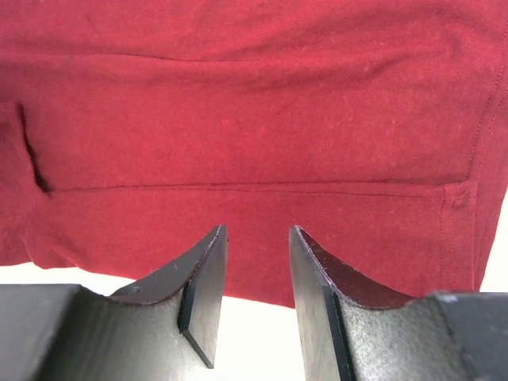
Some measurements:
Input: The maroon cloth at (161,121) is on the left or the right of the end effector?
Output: Left, no doubt.
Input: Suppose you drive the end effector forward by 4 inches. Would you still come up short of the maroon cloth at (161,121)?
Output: Yes
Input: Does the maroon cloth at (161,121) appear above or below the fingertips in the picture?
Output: The maroon cloth at (161,121) appears above the fingertips in the picture.
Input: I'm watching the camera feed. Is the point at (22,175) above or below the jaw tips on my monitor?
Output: In the shot, the point at (22,175) is above the jaw tips.
